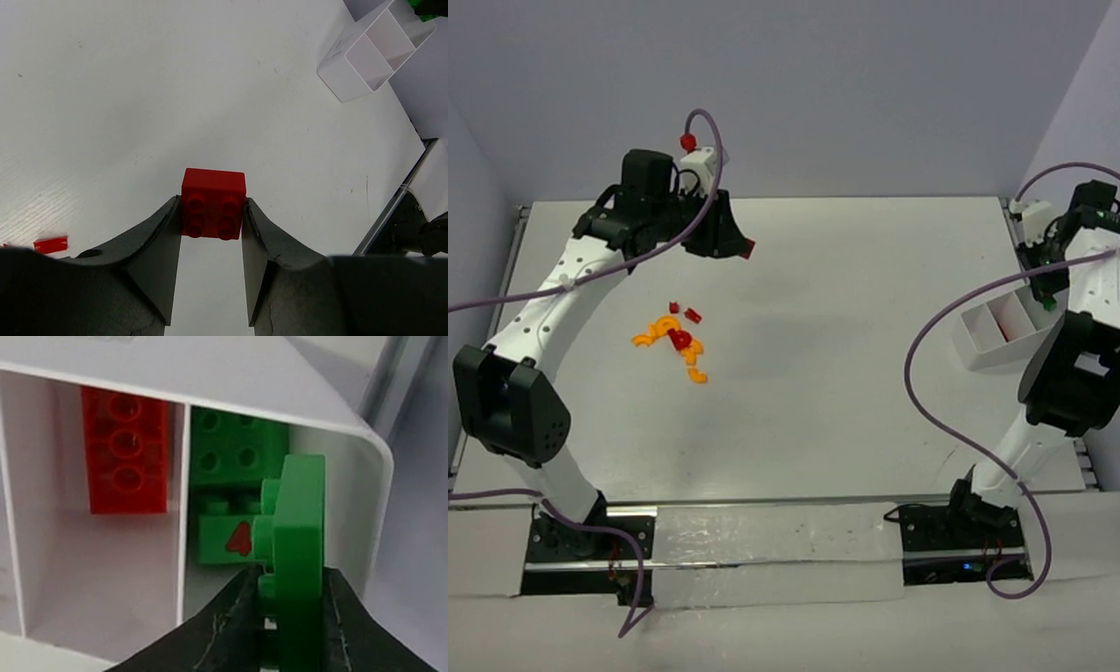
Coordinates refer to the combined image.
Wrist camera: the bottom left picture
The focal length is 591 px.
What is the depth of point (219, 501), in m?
0.234
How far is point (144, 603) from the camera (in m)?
0.217
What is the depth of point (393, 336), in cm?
26.9
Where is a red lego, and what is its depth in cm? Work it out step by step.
Position in the image: (125, 446)
Edges: (86, 451), (170, 451)
Span in pixels = 170 − 86 = 84 px
Actual span ≈ 3.4 cm
Distance = focal length × actual span ÷ span in pixels = 591 × 3.4 ÷ 84 = 23.9 cm
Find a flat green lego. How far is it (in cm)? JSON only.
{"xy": [301, 542], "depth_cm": 12.3}
